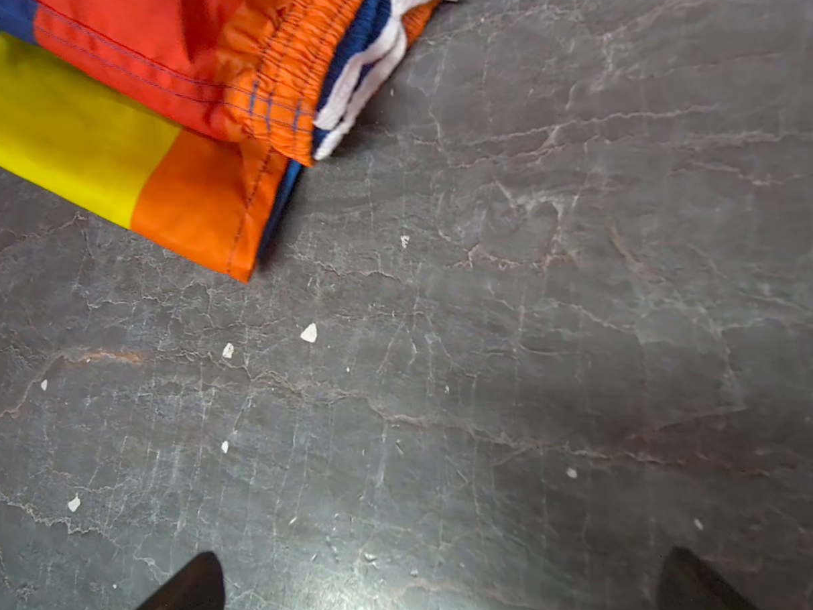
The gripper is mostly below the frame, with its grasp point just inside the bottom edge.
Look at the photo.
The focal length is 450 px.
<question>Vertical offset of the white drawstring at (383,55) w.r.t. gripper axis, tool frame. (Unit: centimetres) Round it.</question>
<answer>10 up</answer>
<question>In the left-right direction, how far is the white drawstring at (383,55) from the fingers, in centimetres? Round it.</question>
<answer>2 left</answer>
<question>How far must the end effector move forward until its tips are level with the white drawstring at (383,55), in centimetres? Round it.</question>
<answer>19</answer>
